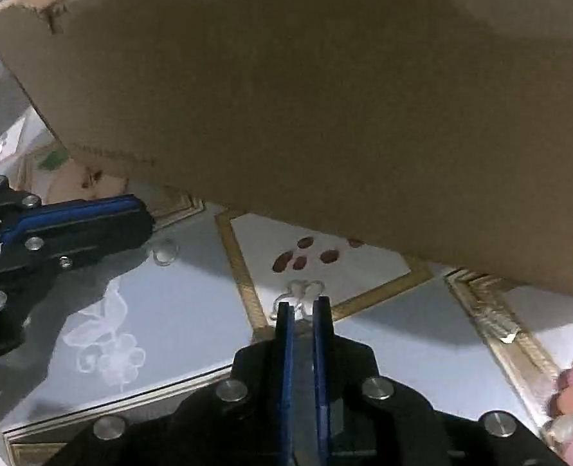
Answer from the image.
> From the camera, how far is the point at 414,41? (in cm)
7.2cm
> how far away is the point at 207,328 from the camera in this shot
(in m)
0.146m
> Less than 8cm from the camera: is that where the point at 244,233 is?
nope
